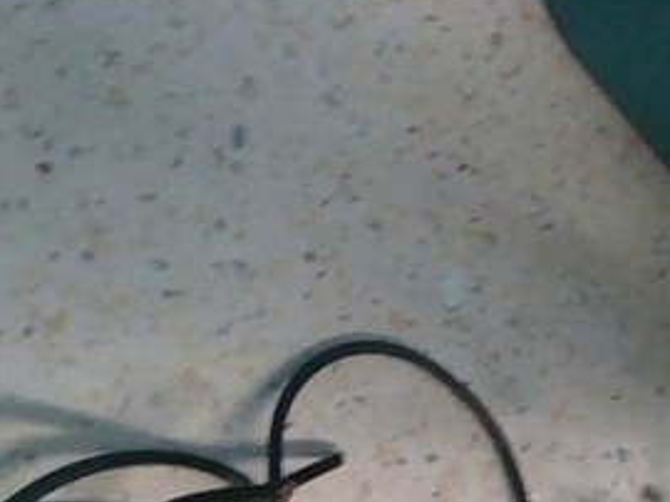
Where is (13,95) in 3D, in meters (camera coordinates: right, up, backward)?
(-0.057, 0.028, -0.188)

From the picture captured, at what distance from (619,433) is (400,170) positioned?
3.84 inches

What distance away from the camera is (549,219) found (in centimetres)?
25.9

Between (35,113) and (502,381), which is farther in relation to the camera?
(502,381)

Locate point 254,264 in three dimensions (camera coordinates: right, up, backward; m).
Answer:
(-0.016, -0.003, -0.208)

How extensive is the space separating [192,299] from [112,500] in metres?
0.042

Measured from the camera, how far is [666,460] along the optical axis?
0.880 feet

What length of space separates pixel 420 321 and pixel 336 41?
0.068 m

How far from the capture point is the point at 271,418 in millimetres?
203

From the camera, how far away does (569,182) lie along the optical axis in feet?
0.870

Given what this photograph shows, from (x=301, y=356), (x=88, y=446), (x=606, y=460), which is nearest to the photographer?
(x=88, y=446)

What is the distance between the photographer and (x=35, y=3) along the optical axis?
0.193 metres

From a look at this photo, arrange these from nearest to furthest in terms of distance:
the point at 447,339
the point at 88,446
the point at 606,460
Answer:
the point at 88,446
the point at 447,339
the point at 606,460

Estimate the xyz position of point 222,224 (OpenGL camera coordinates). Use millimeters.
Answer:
(-23, 5, -206)

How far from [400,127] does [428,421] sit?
70 mm

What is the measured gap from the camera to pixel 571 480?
24.7 centimetres

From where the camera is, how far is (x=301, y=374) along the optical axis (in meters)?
0.206

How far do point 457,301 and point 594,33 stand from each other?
83 mm

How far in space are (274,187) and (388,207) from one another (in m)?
0.030

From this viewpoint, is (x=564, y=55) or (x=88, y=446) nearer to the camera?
(x=88, y=446)

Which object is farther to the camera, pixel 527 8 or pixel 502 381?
pixel 527 8

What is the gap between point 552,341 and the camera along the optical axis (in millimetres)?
252

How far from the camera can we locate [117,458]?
0.598 ft
